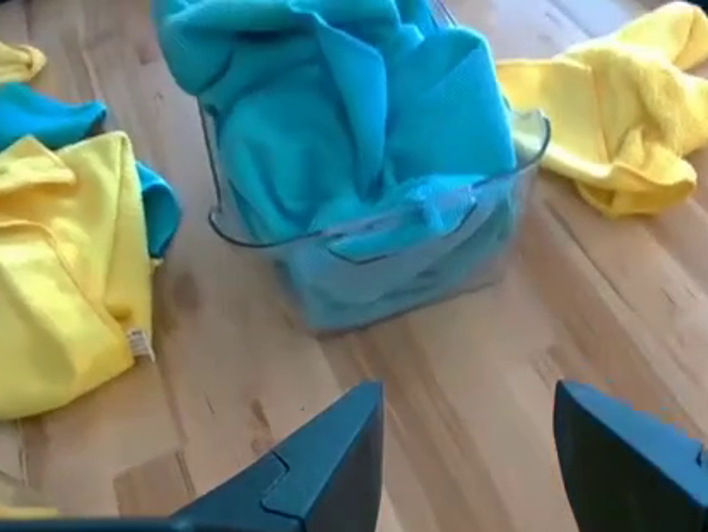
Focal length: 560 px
The yellow towel at pixel (x=9, y=281) closer than 70 cm to the fingertips?
Answer:
yes
Left/right offset of the yellow cloth at pixel (x=637, y=113) with respect to the end effector?
Answer:
right by 13.9 cm
lateral offset of the white tag from the gripper fingers?
Answer:
left by 17.9 cm
To aim at the yellow cloth at pixel (x=637, y=113), must I shift up or down in what my camera sees?
Answer:
up
